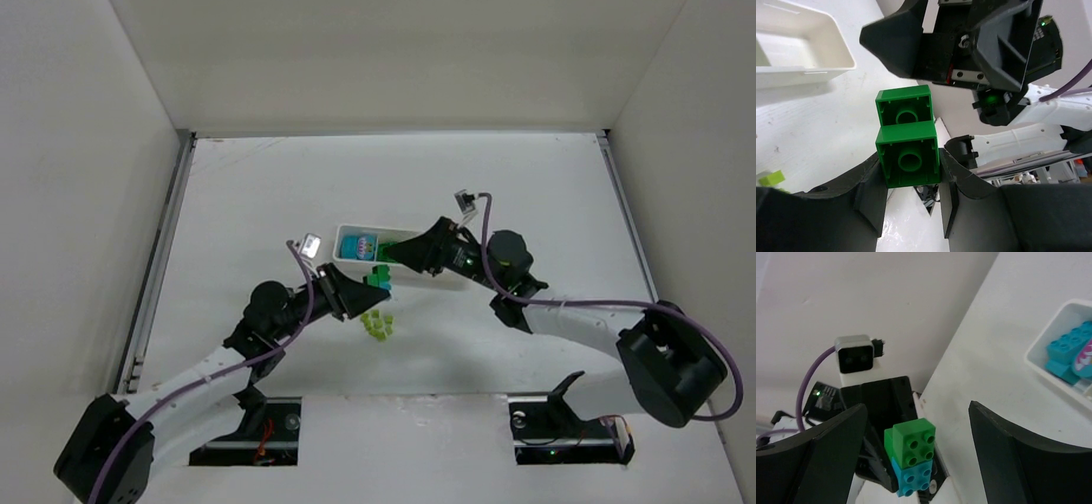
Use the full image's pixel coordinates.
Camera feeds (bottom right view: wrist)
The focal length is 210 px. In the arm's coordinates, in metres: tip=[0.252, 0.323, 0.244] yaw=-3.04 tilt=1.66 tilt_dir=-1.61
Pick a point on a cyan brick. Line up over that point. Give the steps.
Cyan brick: at (912, 477)
Going straight down, the gripper lands at: (1091, 478)
Offset right in the picture ≈ -0.063 m
Offset up in the picture ≈ -0.020 m
Picture right, in the arm's axes = (cos(yaw), sin(yaw)) = (cos(-3.04), sin(-3.04)) = (-0.995, -0.101)
Picture up, in the arm's axes = (-sin(yaw), cos(yaw)) = (0.101, -0.995)
Move = offset right * picture right + offset up * picture up = -0.063 * (-0.995, -0.101) + (-0.020) * (0.101, -0.995) = (0.061, 0.026) m
Goal = tip + move = (0.252, 0.323) + (0.061, 0.026) = (0.313, 0.349) m
Length of the move = sqrt(0.061^2 + 0.026^2) = 0.066 m
Already lined up (within 0.02 m)? 0.066 >= 0.02, so no
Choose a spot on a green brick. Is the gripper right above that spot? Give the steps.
Green brick: at (912, 443)
Going straight down, the gripper lands at: (1091, 478)
Offset right in the picture ≈ -0.038 m
Offset up in the picture ≈ -0.005 m, ignoring height (the point only appears above the landing spot because of the viewpoint)
Picture right, in the arm's axes = (cos(yaw), sin(yaw)) = (cos(-3.04), sin(-3.04)) = (-0.995, -0.101)
Picture up, in the arm's axes = (-sin(yaw), cos(yaw)) = (0.101, -0.995)
Move = offset right * picture right + offset up * picture up = -0.038 * (-0.995, -0.101) + (-0.005) * (0.101, -0.995) = (0.037, 0.009) m
Goal = tip + move = (0.252, 0.323) + (0.037, 0.009) = (0.289, 0.332) m
Length of the move = sqrt(0.037^2 + 0.009^2) = 0.038 m
Lined up (within 0.02 m)? 0.038 >= 0.02, so no
